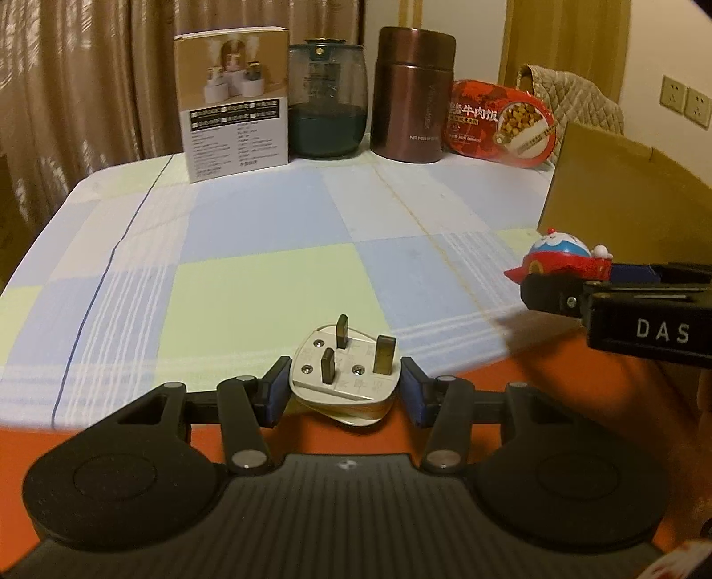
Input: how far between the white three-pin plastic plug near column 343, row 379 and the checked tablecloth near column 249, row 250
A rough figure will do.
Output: 162 millimeters
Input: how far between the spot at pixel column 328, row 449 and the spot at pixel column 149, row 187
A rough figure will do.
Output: 377 millimeters
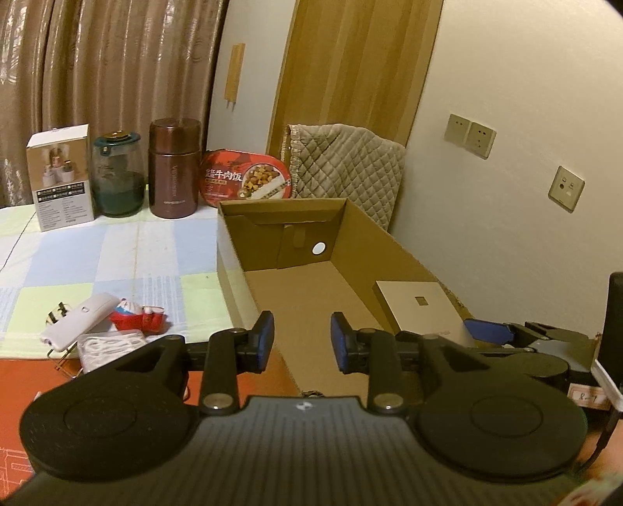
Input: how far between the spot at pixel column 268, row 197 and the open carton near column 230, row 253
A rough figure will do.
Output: 330 millimeters
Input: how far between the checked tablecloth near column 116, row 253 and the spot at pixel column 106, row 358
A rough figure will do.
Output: 242 millimeters
